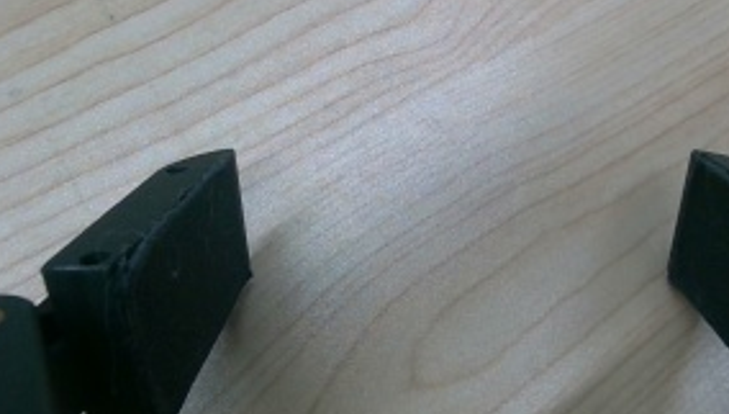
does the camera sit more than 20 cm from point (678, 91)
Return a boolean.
False
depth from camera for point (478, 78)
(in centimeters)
11.5 cm.
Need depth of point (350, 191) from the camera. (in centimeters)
10.7 cm.
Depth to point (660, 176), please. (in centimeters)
10.3 cm.
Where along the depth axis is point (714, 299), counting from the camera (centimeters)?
7.6 cm.
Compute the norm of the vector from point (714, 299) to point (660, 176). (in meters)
0.034 m.
